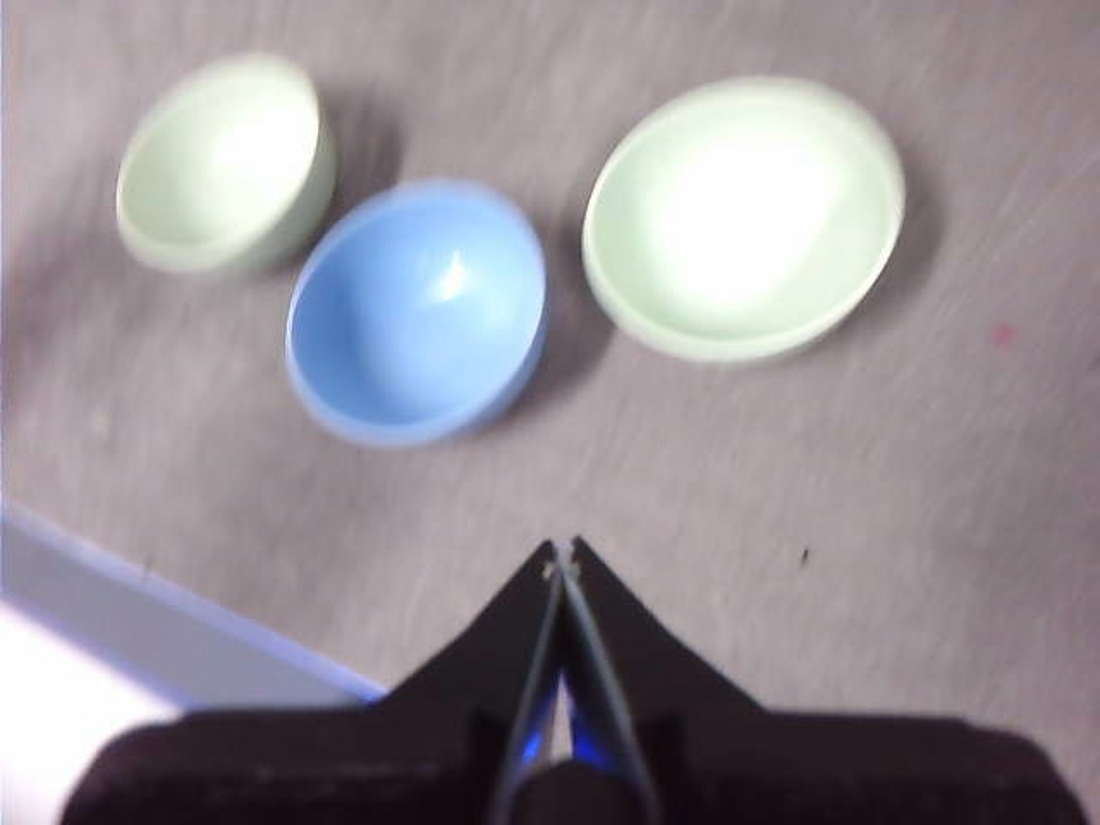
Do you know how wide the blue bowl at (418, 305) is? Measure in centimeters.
Close to 13.4 centimeters.
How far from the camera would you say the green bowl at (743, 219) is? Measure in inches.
Around 15.6 inches.
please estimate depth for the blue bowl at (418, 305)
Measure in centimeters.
Somewhere near 43.6 centimeters.
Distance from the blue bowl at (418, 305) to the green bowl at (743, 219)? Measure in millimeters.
Straight line: 182 millimeters.
